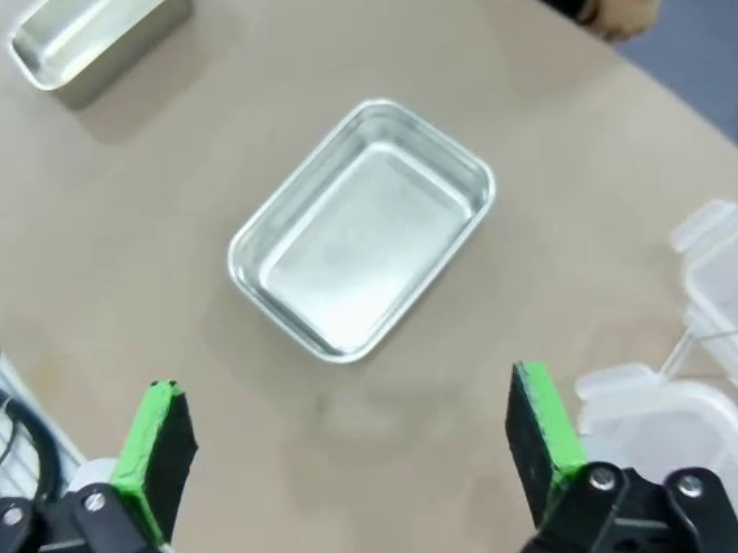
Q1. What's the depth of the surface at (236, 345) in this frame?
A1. 440mm.

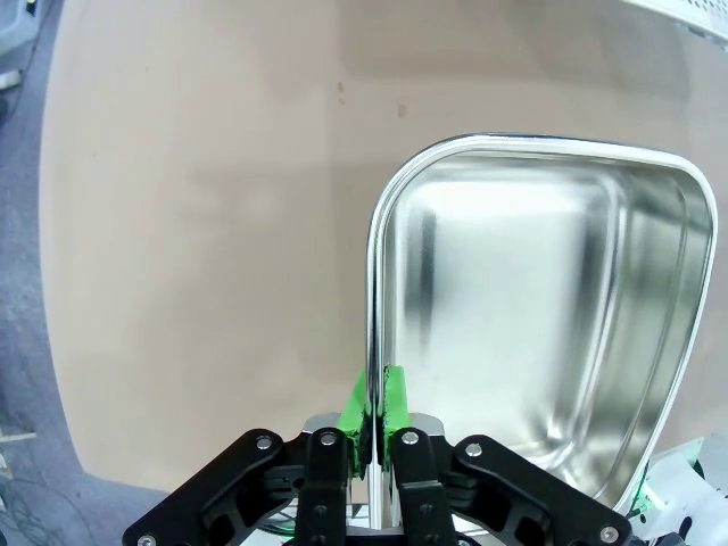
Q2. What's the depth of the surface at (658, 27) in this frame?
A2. 345mm.

